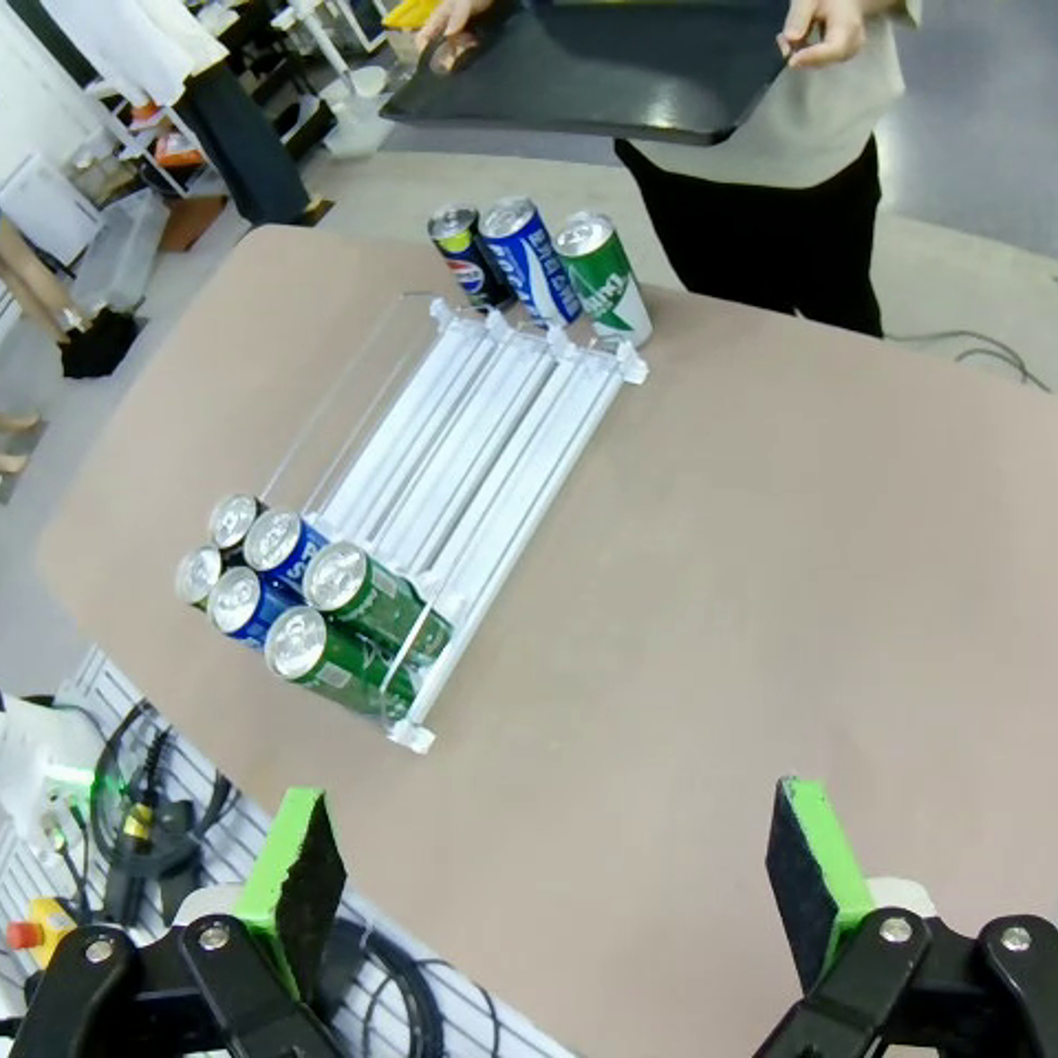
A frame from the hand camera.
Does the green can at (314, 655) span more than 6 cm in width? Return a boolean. false
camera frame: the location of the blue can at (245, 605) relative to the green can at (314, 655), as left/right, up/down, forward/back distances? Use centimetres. left 6.6 cm, up 3.0 cm, forward 3.8 cm
